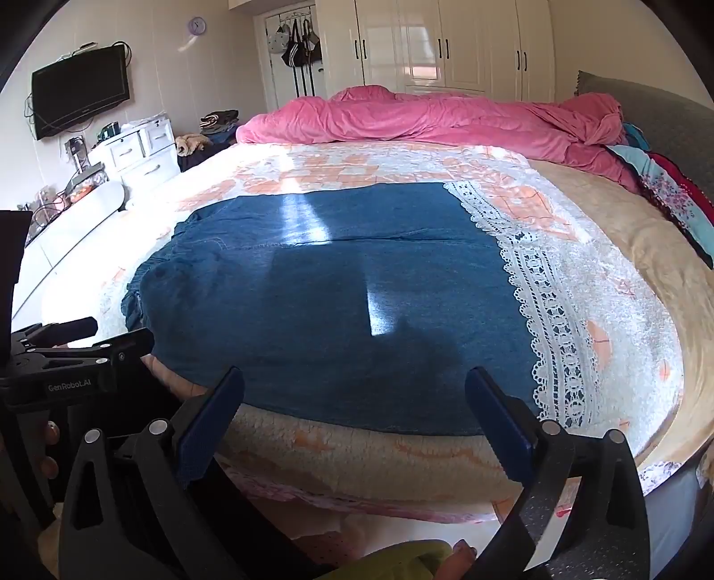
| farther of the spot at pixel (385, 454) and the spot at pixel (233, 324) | The spot at pixel (233, 324) |
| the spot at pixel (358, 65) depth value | 1993 millimeters |
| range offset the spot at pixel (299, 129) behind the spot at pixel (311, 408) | 653 millimeters |
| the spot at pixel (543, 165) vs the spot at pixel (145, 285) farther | The spot at pixel (543, 165) |
